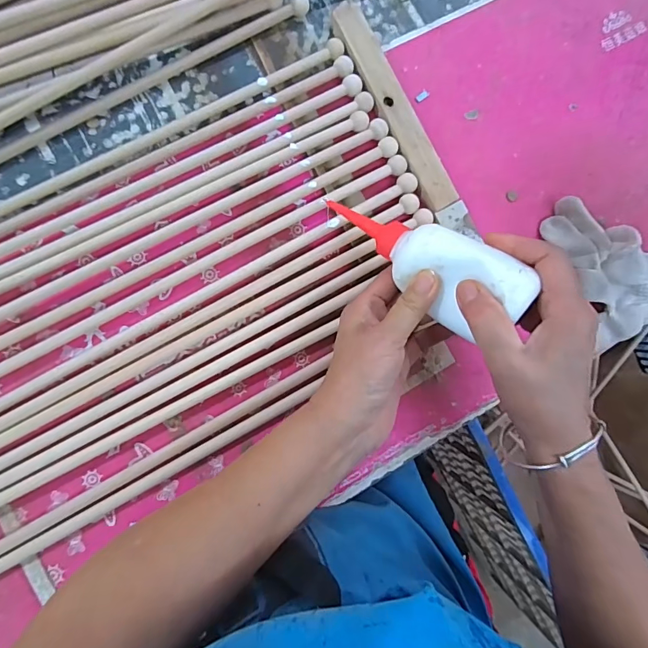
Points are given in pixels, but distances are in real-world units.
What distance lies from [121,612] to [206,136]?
35.2 centimetres

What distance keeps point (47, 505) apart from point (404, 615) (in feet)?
0.963

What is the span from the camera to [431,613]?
223 millimetres

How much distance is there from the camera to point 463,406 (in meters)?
0.411

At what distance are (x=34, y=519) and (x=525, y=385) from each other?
15.21 inches

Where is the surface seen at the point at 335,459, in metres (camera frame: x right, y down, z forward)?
(0.006, 0.087, 0.284)

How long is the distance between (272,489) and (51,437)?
20.8 cm

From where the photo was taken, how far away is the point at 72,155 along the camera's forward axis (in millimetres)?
346

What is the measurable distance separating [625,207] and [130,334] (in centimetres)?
50.1

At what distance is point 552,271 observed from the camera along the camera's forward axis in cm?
28.4

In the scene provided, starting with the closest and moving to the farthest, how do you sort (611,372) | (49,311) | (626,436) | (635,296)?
1. (49,311)
2. (635,296)
3. (611,372)
4. (626,436)

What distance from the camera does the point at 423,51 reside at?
1.322ft

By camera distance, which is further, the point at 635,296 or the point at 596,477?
the point at 635,296

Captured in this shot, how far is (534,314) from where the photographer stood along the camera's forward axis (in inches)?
11.55

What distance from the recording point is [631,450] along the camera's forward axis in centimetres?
99.4

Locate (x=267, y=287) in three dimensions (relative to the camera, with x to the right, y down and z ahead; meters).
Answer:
(-0.052, -0.034, 0.376)

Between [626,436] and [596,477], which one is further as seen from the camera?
[626,436]

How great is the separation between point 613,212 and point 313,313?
0.327m

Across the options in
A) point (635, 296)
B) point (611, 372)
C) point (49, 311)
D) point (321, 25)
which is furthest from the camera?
point (611, 372)

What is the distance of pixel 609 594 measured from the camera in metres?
0.295

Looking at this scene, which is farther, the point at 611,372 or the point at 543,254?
the point at 611,372

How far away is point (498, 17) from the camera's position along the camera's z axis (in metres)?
0.415

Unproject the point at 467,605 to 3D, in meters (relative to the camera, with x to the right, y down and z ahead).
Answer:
(0.123, 0.240, 0.394)
